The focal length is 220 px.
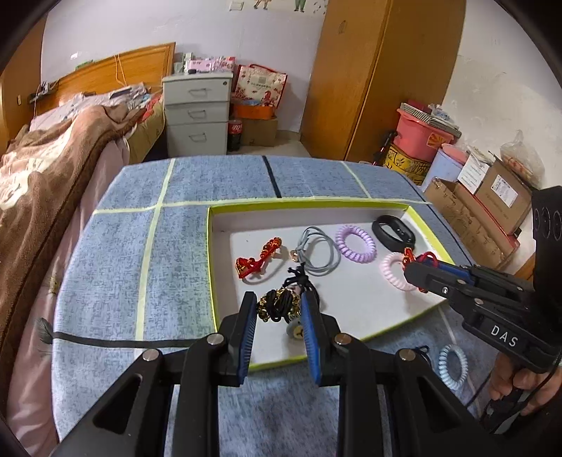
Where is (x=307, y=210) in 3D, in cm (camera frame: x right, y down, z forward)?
(3.4, -3.5, 24.0)

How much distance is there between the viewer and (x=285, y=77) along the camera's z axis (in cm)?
119.5

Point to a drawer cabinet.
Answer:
(197, 112)

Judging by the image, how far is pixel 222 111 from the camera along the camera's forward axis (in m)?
1.06

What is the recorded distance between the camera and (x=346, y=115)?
96.6 centimetres

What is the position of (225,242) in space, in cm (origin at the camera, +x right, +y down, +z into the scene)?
(-5.3, 0.0, 21.6)

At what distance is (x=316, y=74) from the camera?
1.22m

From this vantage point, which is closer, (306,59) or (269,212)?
(269,212)

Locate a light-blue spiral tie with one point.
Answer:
(453, 366)

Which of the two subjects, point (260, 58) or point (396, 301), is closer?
point (396, 301)

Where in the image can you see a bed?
(53, 168)

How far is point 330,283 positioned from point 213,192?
0.18 metres

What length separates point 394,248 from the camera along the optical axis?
241 millimetres

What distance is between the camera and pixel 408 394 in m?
0.05

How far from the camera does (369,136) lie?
3.168 feet

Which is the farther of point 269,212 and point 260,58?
point 260,58

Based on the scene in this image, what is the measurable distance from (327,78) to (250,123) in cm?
62.9

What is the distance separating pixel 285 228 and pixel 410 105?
3.564ft

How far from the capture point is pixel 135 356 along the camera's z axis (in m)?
0.12

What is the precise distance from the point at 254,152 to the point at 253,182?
1289 mm

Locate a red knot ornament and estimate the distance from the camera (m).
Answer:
(258, 258), 0.208 m

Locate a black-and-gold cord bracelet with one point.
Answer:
(279, 306)
